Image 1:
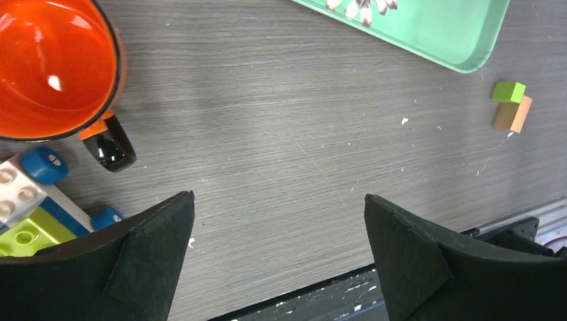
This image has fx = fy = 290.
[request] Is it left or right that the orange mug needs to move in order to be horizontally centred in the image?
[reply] Right.
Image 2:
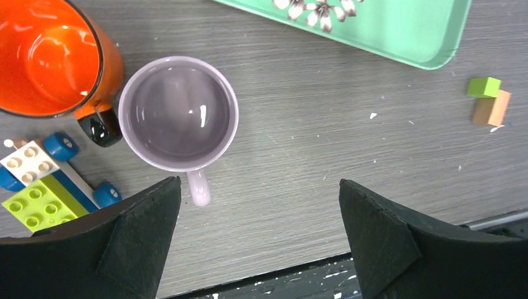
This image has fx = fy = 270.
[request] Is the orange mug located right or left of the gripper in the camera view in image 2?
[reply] Left.
